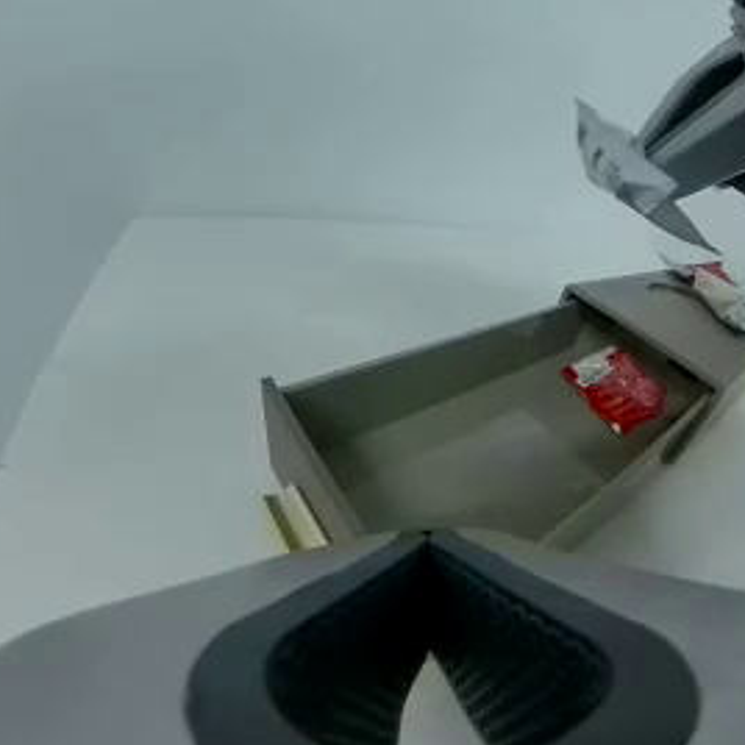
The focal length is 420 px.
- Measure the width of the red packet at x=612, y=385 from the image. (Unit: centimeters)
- Close to 6.0 cm.
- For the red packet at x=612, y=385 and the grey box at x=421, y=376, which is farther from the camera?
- The red packet lies farther out.
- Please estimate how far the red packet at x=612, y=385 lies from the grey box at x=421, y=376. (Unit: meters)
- It comes to 0.134 m.
